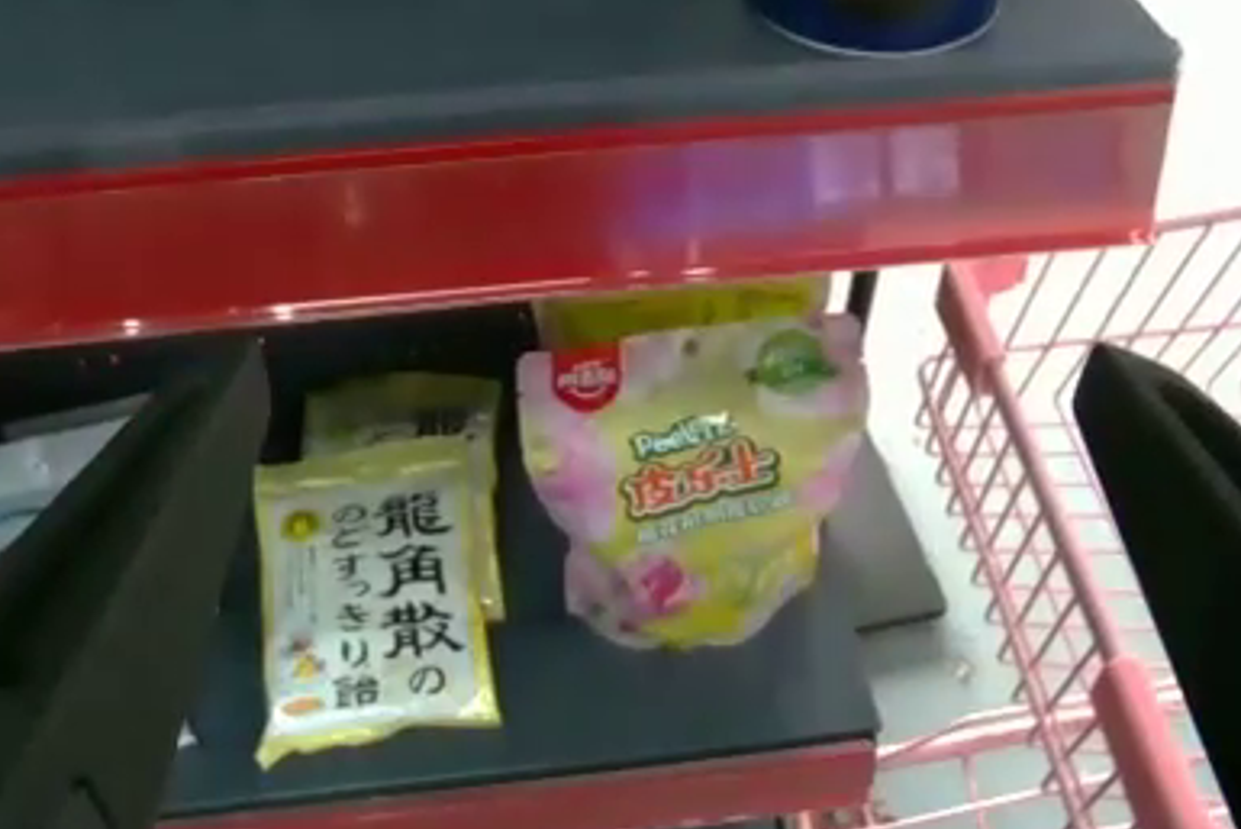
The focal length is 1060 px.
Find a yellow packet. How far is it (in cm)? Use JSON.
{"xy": [365, 514], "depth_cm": 64.4}
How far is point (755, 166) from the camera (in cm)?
25.3
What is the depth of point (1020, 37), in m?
0.262
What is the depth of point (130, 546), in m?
0.089
